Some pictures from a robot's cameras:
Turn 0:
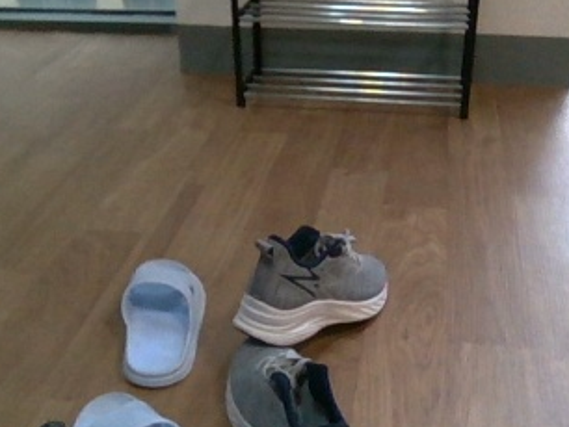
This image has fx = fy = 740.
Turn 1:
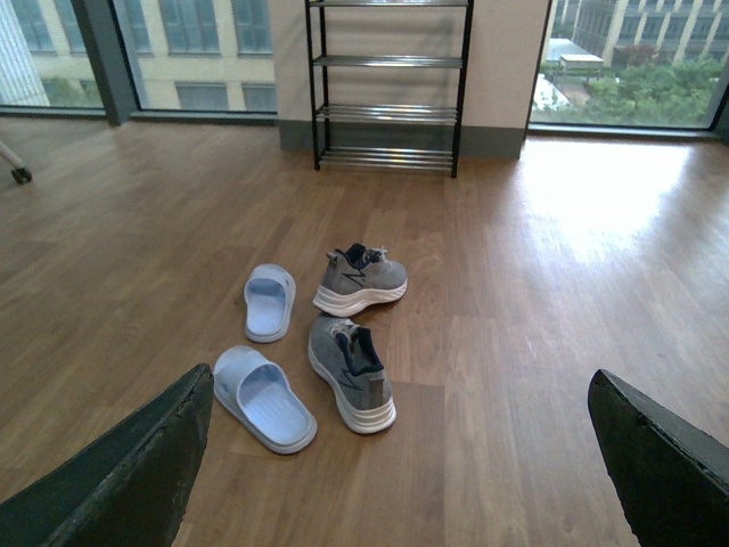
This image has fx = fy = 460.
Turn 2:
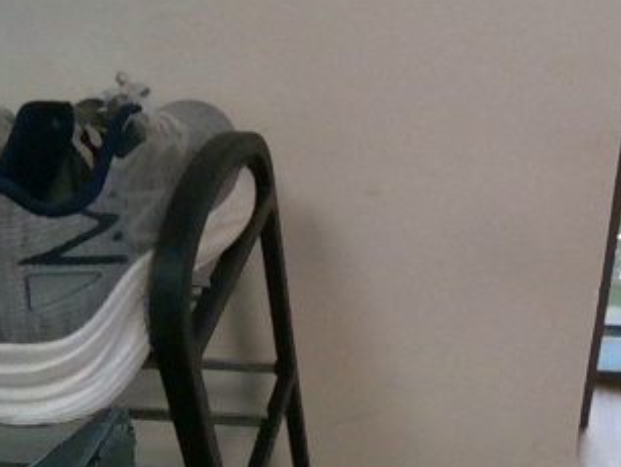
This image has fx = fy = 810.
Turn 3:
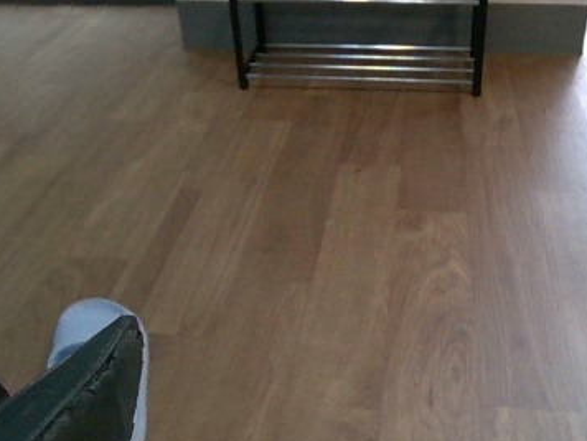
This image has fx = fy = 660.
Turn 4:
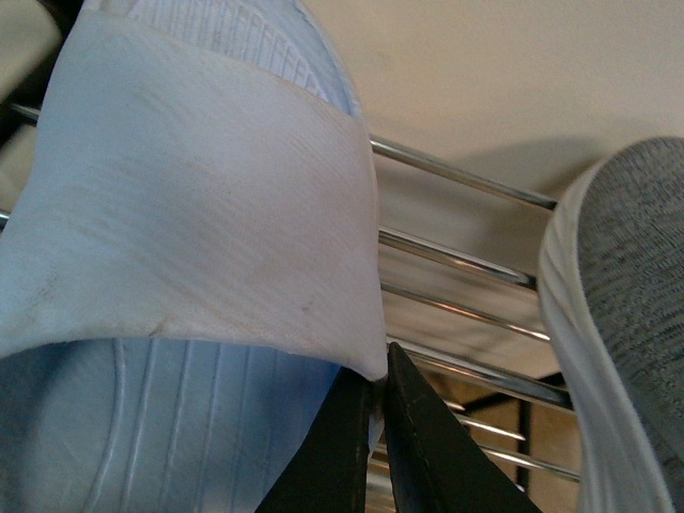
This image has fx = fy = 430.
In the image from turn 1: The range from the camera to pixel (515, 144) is 65.9 inches.
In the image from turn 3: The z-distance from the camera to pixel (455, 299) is 32.4 inches.
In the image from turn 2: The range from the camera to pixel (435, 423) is 27.2 inches.
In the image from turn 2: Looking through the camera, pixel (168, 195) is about 15.4 inches away.
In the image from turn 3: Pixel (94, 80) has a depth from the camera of 57.4 inches.
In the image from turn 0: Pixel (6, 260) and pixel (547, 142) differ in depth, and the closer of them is pixel (6, 260).
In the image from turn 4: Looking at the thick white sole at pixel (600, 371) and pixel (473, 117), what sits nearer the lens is the thick white sole at pixel (600, 371).
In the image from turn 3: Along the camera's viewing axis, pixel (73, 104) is 53.4 inches out.
